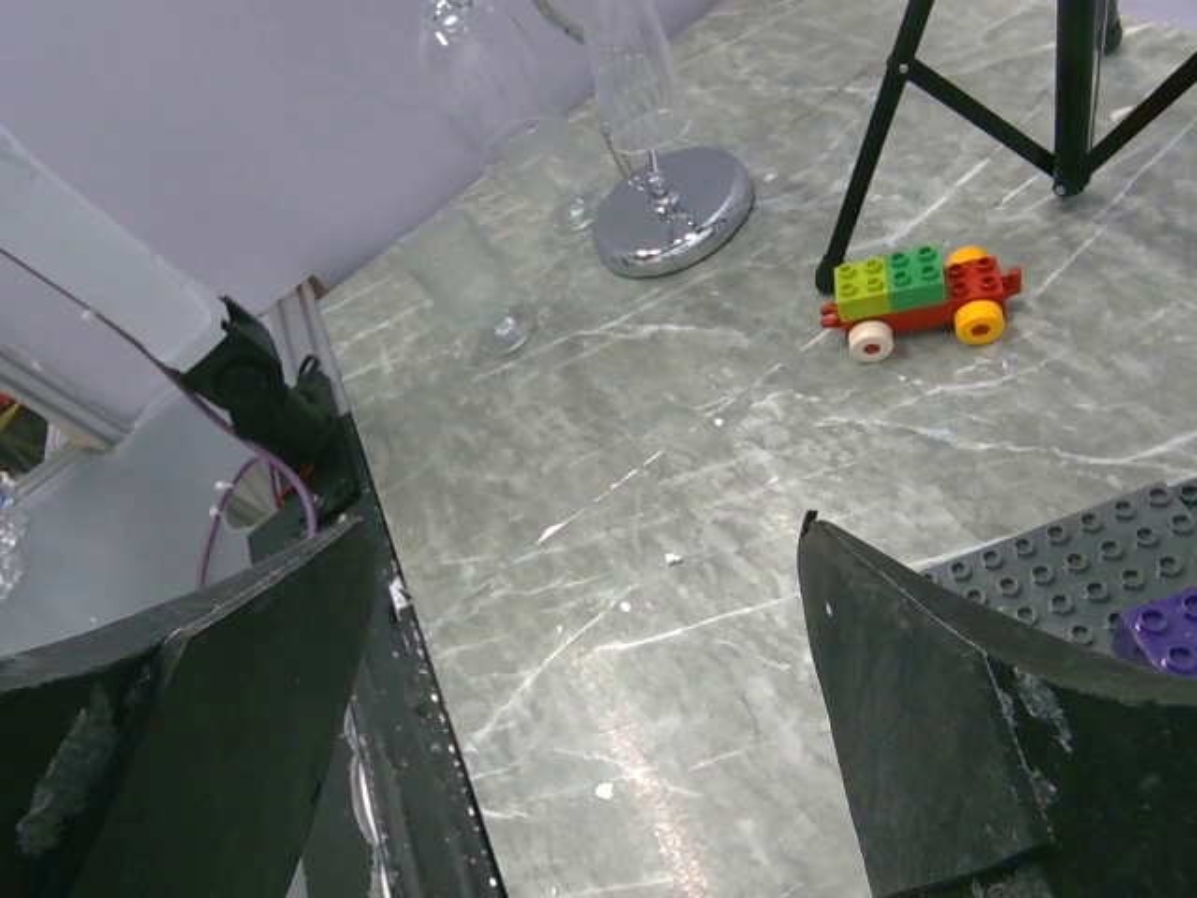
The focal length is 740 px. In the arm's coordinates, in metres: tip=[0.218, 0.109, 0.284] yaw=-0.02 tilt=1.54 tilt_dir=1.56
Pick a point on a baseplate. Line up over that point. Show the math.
Baseplate: at (1115, 556)
Going straight down, the gripper lands at: (836, 813)
Error right in the image ≈ 0.149 m
Error up in the image ≈ 0.093 m
Image right, in the arm's axes = (cos(yaw), sin(yaw)) = (cos(-0.02), sin(-0.02)) = (1.000, -0.020)
Image up, in the arm's axes = (-sin(yaw), cos(yaw)) = (0.020, 1.000)
Move = error right * image right + error up * image up = 0.149 * (1.000, -0.020) + 0.093 * (0.020, 1.000) = (0.151, 0.090) m
Goal = tip + move = (0.218, 0.109) + (0.151, 0.090) = (0.369, 0.199) m
Distance to move = sqrt(0.151^2 + 0.090^2) = 0.176 m
Lined up before the move (within 0.02 m)? 0.176 >= 0.02, so no
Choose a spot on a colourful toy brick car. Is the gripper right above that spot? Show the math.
Colourful toy brick car: at (904, 290)
Going straight down, the gripper lands at: (836, 813)
Error right in the image ≈ 0.099 m
Error up in the image ≈ 0.274 m
Image right, in the arm's axes = (cos(yaw), sin(yaw)) = (cos(-0.02), sin(-0.02)) = (1.000, -0.020)
Image up, in the arm's axes = (-sin(yaw), cos(yaw)) = (0.020, 1.000)
Move = error right * image right + error up * image up = 0.099 * (1.000, -0.020) + 0.274 * (0.020, 1.000) = (0.104, 0.272) m
Goal = tip + move = (0.218, 0.109) + (0.104, 0.272) = (0.322, 0.381) m
Distance to move = sqrt(0.104^2 + 0.272^2) = 0.291 m
Lined up (within 0.02 m)? 0.291 >= 0.02, so no
